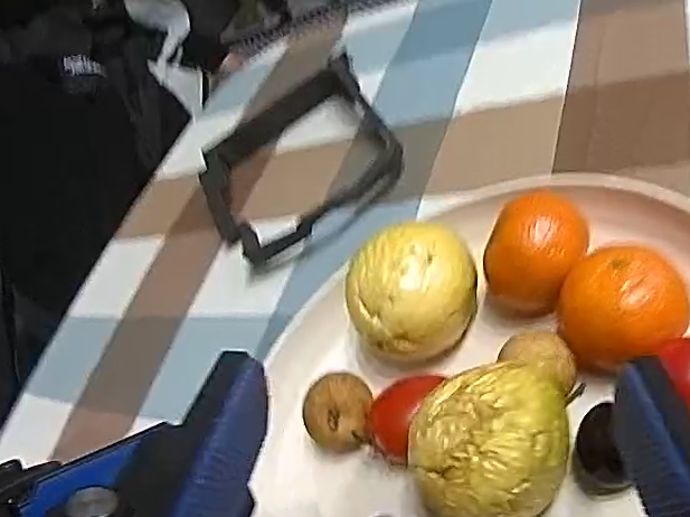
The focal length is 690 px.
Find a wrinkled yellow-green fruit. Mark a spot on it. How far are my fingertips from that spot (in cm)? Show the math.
Where the fingertips would meet: pixel (447, 391), depth ≈ 12.9 cm
Wrinkled yellow-green fruit: pixel (491, 463), depth ≈ 19.0 cm
Forward = object depth - fingertip depth = 19.0 - 12.9 = 6.1 cm
Right of the fingertips ≈ 1.3 cm
Down from the fingertips ≈ 4.0 cm
Straight-line distance = √(forward² + right² + down²) = √(6.1² + 1.3² + 4.0²) = 7.4 cm
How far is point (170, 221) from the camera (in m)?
0.471
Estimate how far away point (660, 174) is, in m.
0.300
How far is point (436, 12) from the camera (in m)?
0.512
